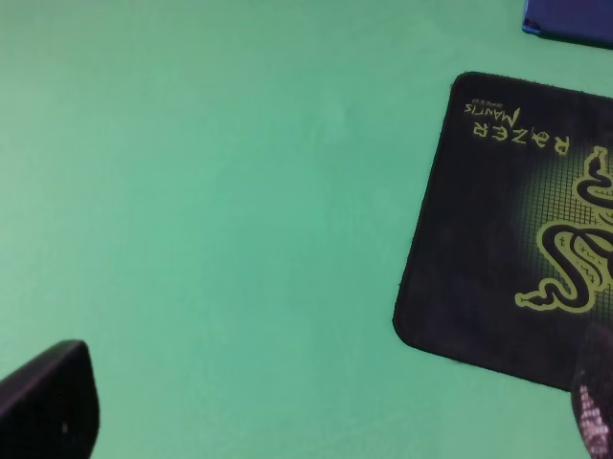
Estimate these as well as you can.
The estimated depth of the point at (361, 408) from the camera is 13.6 inches.
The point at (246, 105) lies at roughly 18.4 inches from the camera.
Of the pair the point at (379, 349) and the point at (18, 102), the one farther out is the point at (18, 102).
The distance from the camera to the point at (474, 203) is 16.4 inches.
